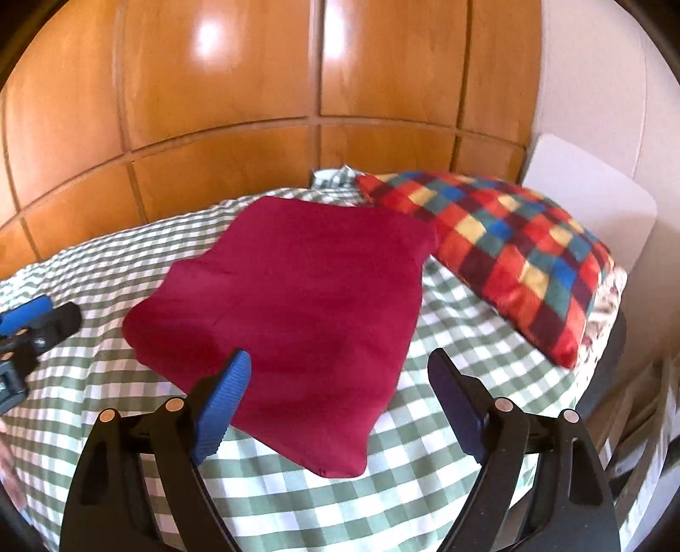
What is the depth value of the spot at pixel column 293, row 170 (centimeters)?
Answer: About 51.5 centimeters.
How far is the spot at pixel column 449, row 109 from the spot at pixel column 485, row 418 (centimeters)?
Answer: About 69.8 centimeters.
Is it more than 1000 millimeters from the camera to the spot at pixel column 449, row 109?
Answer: Nope.
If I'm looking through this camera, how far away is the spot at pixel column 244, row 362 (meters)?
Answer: About 0.102 meters.
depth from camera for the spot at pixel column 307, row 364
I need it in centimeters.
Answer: About 14.8 centimeters.
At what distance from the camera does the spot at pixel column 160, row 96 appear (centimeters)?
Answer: About 29.8 centimeters.
